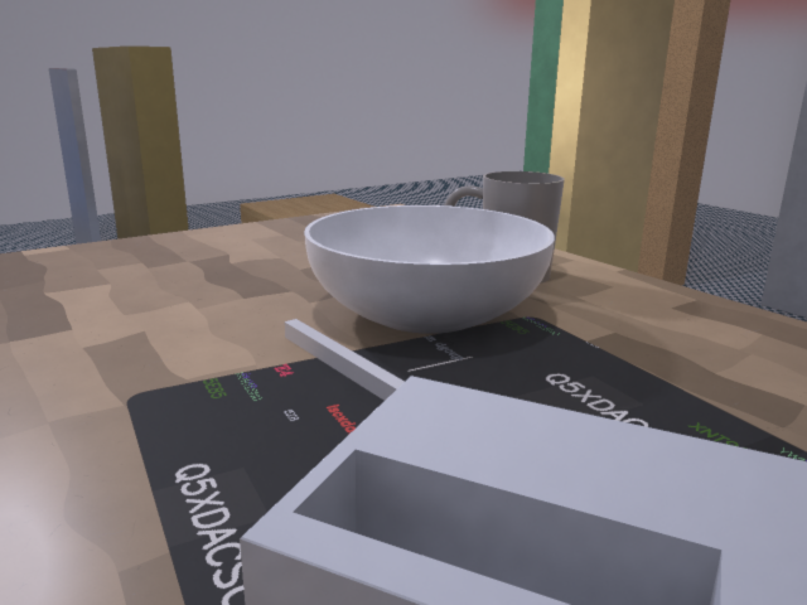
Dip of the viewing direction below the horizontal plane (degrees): 20
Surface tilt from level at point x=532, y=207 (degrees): 87
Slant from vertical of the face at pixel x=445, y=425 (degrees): 90
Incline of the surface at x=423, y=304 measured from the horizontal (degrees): 63
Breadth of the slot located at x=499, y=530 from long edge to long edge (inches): 1.5
